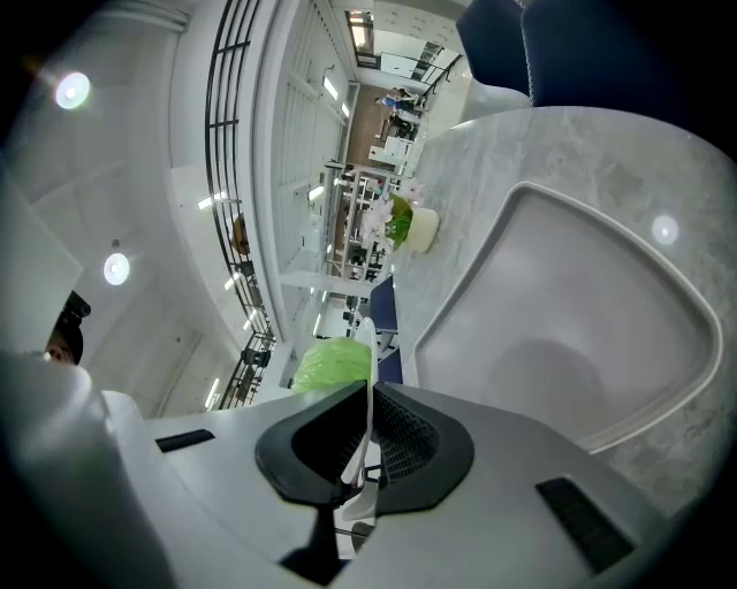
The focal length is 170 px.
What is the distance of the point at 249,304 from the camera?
3963 millimetres

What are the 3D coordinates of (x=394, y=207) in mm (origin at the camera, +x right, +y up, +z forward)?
(63, 236, 425)

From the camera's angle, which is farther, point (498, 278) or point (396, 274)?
point (396, 274)

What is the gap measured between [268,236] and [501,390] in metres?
3.23

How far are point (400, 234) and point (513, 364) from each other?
39.0 cm

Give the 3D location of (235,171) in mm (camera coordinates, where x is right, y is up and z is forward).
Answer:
(-2128, 1979, 1970)

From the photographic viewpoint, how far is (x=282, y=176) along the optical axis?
7.756 ft

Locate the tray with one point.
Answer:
[599, 307]

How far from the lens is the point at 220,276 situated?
3641mm

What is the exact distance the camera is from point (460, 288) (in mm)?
271

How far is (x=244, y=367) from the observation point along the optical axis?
4025mm

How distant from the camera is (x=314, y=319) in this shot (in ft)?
17.01

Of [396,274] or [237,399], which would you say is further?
[237,399]

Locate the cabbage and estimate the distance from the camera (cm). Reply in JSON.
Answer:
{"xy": [333, 359], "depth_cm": 12.2}

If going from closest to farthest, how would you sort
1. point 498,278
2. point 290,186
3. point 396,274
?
1. point 498,278
2. point 396,274
3. point 290,186

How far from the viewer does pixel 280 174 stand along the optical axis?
2.28m

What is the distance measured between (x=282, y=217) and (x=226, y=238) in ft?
4.24

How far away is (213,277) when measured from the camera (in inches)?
136.50

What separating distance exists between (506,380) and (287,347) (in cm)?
517.3
